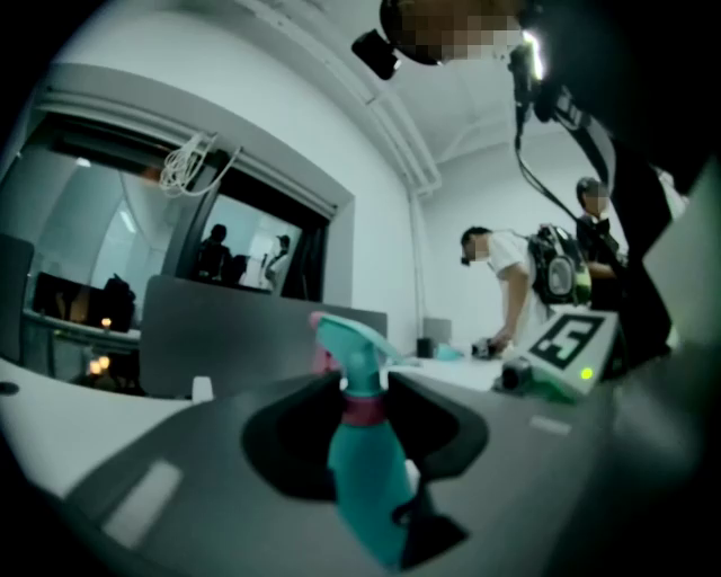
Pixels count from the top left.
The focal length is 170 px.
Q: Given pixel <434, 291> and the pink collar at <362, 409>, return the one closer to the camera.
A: pink collar at <362, 409>
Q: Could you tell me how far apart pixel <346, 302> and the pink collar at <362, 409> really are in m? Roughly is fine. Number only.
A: 0.8
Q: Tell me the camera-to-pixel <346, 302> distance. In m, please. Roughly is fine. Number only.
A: 0.9
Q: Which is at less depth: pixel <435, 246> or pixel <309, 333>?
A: pixel <309, 333>
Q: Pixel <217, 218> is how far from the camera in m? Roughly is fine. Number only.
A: 0.7
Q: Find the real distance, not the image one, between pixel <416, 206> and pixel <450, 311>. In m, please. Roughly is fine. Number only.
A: 1.4
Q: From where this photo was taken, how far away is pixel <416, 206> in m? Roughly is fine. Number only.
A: 2.0
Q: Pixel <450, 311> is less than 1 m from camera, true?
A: no
